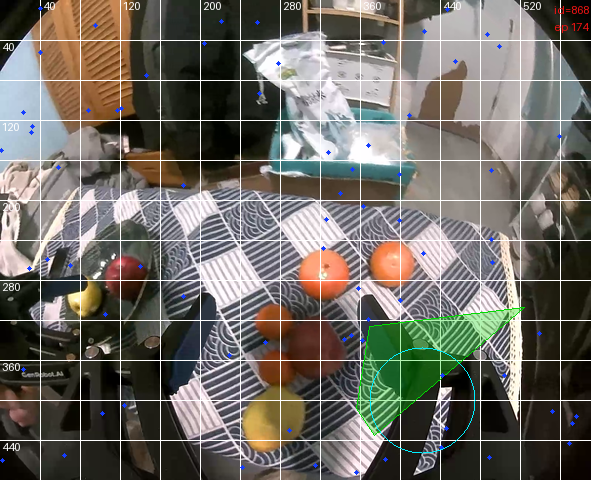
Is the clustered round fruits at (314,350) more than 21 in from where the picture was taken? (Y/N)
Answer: N
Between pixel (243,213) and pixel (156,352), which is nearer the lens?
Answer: pixel (156,352)
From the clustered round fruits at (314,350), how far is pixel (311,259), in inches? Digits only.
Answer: 4.5
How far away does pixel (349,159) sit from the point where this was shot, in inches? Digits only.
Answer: 19.6
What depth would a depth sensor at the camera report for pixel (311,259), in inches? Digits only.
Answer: 11.3
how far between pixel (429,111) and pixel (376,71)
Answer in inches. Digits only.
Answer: 41.9
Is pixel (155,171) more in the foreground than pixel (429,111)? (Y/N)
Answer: Y
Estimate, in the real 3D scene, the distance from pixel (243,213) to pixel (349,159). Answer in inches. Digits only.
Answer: 11.5
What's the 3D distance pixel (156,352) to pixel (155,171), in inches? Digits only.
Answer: 40.8
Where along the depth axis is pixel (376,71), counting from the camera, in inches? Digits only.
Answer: 19.7
